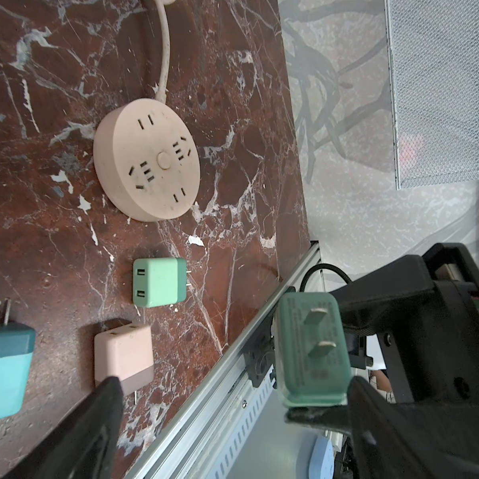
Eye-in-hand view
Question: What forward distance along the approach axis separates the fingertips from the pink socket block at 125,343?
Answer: 0.095 m

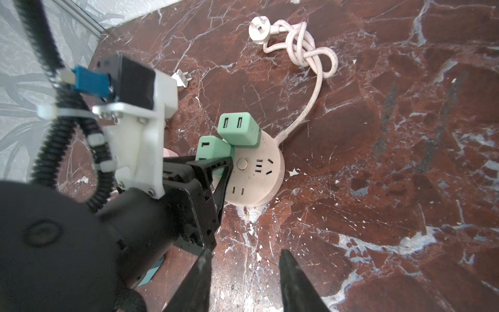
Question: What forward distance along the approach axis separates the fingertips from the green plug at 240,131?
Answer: 0.126 m

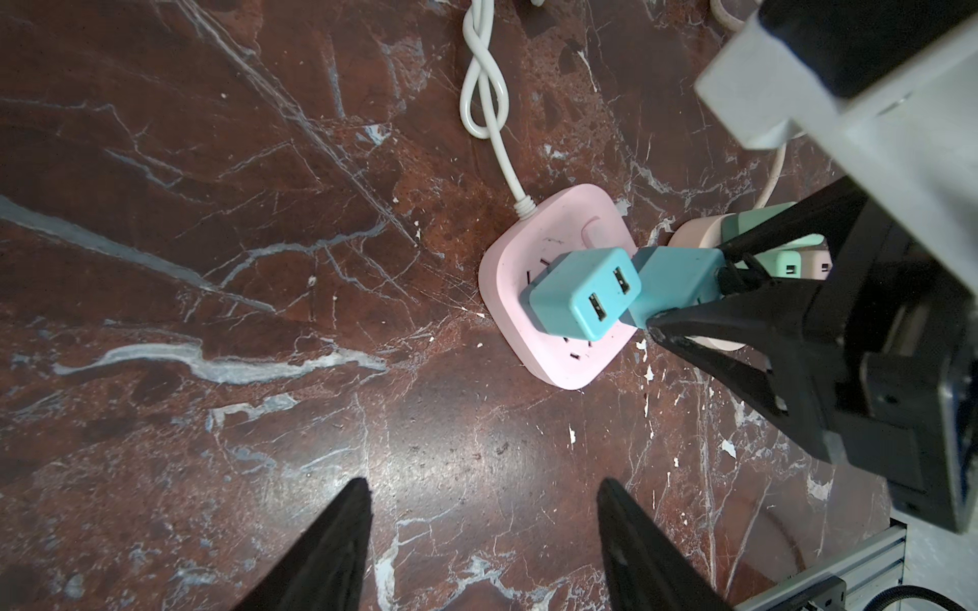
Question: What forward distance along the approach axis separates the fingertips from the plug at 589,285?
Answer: 0.084 m

